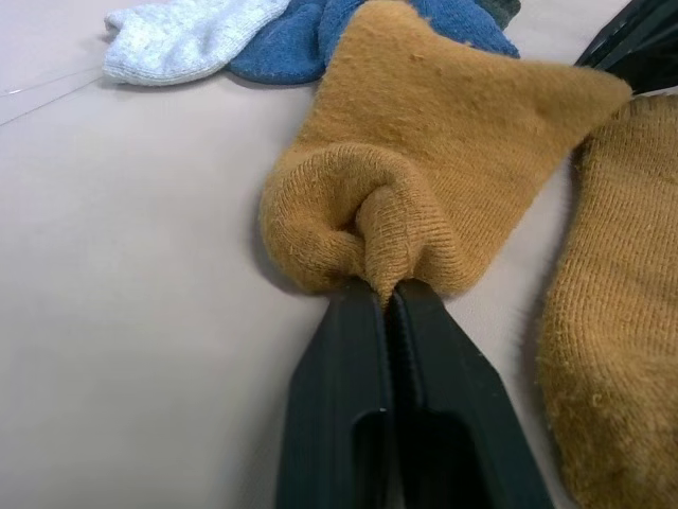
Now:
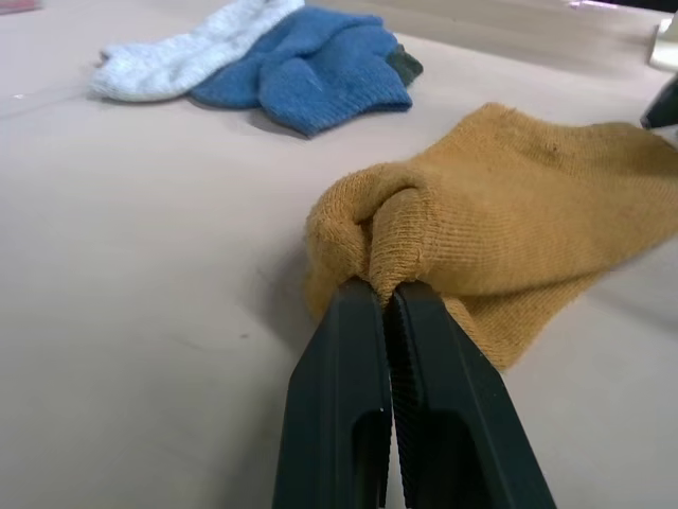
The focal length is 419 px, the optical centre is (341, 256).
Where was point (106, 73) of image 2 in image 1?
[120, 51]
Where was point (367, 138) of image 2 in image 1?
hidden
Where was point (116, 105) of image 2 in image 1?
[138, 93]
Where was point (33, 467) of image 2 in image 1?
out of view
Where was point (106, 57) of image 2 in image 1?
[115, 28]
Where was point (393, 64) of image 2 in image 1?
[483, 3]
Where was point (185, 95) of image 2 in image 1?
[224, 71]
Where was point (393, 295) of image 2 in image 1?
on the gripper
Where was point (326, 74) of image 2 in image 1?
hidden
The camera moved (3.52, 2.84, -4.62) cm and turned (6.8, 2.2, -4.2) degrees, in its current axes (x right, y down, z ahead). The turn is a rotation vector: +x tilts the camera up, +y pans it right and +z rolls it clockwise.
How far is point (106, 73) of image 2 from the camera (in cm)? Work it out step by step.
Match in image 1: (120, 51)
Lens distortion: small
With the camera's turn undone = (120, 51) rotated by (-6.8, -2.2, 4.2) degrees = (125, 91)
Disparity in x = 125 - 106 = 19 px
Pixels from centre = 125 - 341 = -216 px
Depth = (focal length * move right - pixels from centre * move ahead) / disparity = (419 * 3.52 - (-216) * (-4.62)) / 19 = (1474.88 - 997.92) / 19 = 476.96 / 19 = 25.1 cm
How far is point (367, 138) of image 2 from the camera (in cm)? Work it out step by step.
Match in image 1: hidden, so can't triangulate
Estimated depth ≈ 20.9 cm
